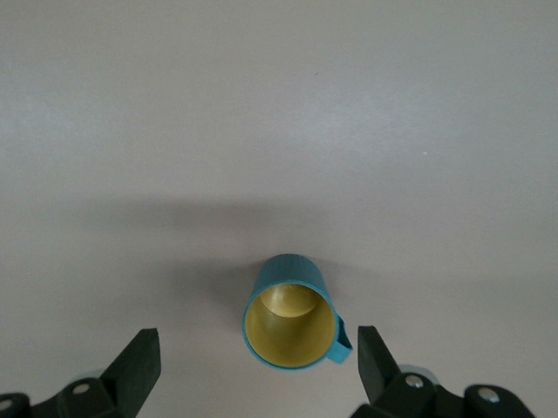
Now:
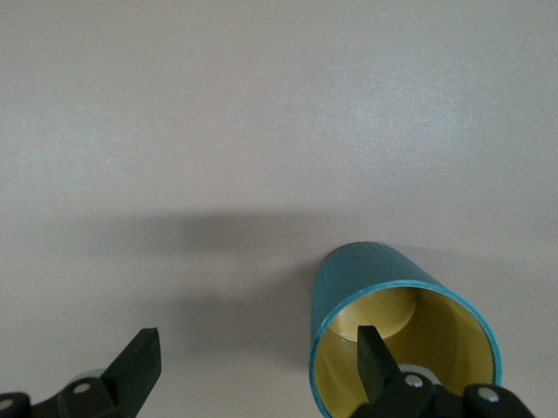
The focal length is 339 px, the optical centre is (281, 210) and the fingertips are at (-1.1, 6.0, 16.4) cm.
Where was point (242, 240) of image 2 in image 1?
[212, 228]
